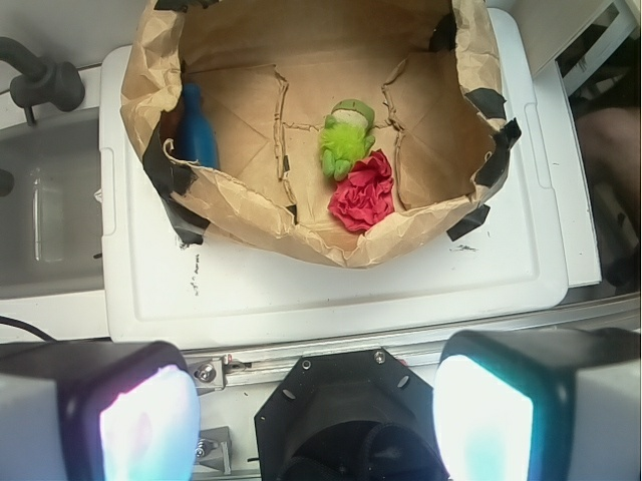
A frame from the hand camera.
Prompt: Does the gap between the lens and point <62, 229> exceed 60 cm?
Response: No.

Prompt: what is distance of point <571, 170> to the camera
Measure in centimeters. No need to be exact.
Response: 30 cm.

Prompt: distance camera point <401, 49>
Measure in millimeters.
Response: 306 mm.

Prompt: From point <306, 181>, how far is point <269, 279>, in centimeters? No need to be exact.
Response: 9 cm.

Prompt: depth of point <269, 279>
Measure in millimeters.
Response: 295 mm.

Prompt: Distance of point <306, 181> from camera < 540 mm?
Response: Yes.

